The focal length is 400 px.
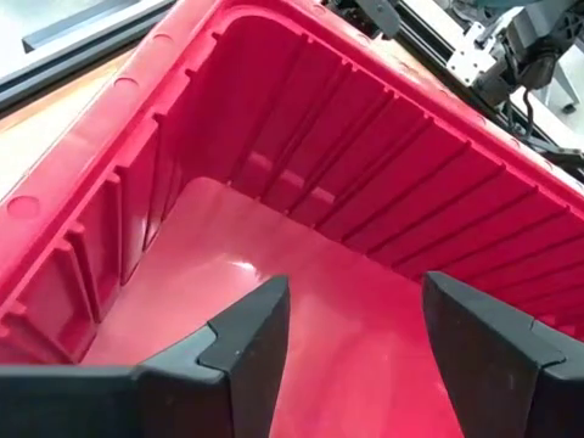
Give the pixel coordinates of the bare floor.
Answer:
(355,318)

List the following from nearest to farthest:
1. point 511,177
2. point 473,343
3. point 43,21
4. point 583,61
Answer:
point 473,343, point 511,177, point 43,21, point 583,61

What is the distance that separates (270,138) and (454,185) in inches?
4.66

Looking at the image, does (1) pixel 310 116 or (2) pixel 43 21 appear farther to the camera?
(2) pixel 43 21

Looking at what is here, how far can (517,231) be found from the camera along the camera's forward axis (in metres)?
0.25

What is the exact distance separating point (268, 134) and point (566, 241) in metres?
0.21

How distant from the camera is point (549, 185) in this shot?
220 millimetres

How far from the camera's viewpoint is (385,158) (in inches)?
9.25

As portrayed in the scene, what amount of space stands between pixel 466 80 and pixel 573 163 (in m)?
0.21

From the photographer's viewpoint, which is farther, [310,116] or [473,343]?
[310,116]

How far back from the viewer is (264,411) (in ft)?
0.26

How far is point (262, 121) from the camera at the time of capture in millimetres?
239

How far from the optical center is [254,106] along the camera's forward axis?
23.0 centimetres

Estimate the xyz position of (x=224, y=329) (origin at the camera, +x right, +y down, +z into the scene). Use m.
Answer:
(-0.012, 0.020, 0.072)

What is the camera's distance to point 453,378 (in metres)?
0.08

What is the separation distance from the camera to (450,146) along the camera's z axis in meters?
0.21

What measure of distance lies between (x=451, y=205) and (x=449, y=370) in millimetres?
184

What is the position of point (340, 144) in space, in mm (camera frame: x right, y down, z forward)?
(29, -45, 236)
